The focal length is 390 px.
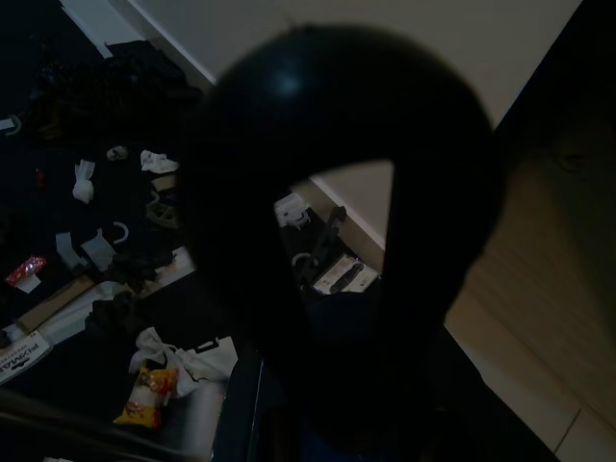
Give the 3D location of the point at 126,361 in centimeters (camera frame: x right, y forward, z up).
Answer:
(-26.3, 56.0, -19.3)

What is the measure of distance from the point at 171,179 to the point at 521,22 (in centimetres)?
63.5

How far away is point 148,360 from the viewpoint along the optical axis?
1.790 feet

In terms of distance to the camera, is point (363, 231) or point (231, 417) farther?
point (363, 231)

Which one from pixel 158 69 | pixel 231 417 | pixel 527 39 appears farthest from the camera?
pixel 158 69

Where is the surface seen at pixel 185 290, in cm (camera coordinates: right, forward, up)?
(-20.6, 64.9, -10.5)

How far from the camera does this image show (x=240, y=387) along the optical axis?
69 mm

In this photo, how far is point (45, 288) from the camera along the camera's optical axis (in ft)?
1.98

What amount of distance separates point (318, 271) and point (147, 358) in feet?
1.02

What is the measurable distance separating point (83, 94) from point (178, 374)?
0.61 metres

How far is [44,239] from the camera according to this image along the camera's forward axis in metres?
0.65

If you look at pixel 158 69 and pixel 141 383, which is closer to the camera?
pixel 141 383

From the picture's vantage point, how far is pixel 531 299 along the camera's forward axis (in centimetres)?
80.8

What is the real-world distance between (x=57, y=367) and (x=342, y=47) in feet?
2.09

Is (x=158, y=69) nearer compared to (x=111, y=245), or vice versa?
(x=111, y=245)

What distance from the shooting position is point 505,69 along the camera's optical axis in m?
0.44

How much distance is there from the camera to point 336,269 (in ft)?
2.35

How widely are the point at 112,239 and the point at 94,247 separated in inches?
1.32

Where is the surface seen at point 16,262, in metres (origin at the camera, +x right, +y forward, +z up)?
(-0.465, 0.618, -0.055)

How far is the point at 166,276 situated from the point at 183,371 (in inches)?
6.49

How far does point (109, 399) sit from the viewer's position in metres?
0.53

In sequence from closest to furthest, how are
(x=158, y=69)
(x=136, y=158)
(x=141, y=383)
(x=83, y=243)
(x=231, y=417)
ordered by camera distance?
(x=231, y=417)
(x=141, y=383)
(x=83, y=243)
(x=136, y=158)
(x=158, y=69)

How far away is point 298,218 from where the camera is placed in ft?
2.57
